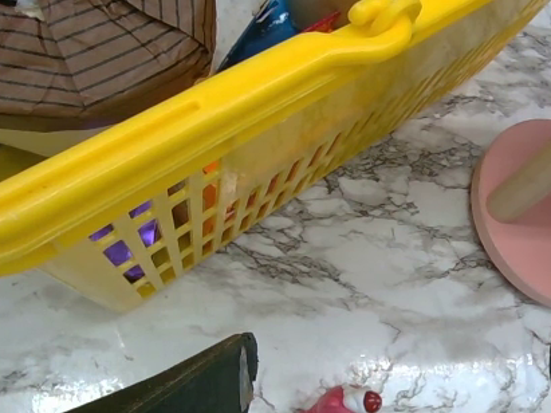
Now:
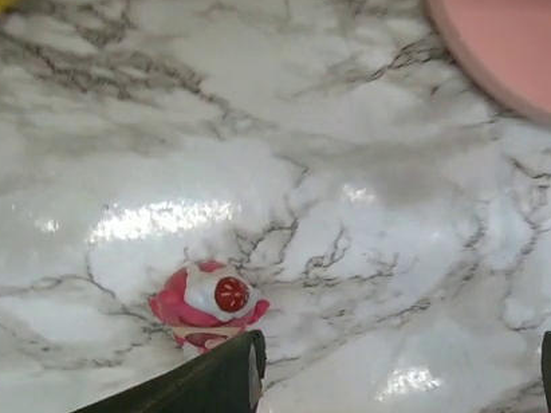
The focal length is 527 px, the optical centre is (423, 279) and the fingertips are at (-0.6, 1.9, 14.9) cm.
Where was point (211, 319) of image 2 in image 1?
out of view
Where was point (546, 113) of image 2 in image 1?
out of view
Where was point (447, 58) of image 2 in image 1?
[488, 265]
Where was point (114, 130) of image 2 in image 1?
[287, 301]
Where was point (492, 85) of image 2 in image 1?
[518, 282]
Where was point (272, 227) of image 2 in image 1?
[376, 369]
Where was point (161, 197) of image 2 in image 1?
[310, 345]
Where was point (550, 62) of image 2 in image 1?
out of view
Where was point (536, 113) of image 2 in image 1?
[547, 301]
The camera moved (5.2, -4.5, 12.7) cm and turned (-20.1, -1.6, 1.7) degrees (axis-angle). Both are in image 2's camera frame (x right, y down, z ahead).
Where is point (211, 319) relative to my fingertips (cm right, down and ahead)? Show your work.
In image 1: out of view, so can't triangulate
Depth by eye ≈ 20.1 cm
Right of the camera = (x - centre x) · depth / focal length = (211 - 423) · 20.1 / 527 = -8.1 cm
Down from the camera = (y - centre y) · depth / focal length = (319 - 279) · 20.1 / 527 = 1.5 cm
From the fingertips = (right, down, depth) - fingertips = (-8.1, 1.5, 20.1) - (-0.6, 1.9, 14.9) = (-7.5, -0.4, 5.2) cm
If I closed now, would that point be between the fingertips? no
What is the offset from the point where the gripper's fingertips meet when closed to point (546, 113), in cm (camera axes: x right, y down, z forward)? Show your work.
In image 1: out of view, so can't triangulate
Depth by eye ≈ 28.3 cm
Right of the camera = (x - centre x) · depth / focal length = (546 - 423) · 28.3 / 527 = 6.6 cm
Down from the camera = (y - centre y) · depth / focal length = (113 - 279) · 28.3 / 527 = -8.9 cm
From the fingertips = (right, down, depth) - fingertips = (6.6, -8.9, 28.3) - (-0.6, 1.9, 14.9) = (7.2, -10.8, 13.4) cm
If I closed now, would that point be between the fingertips? no
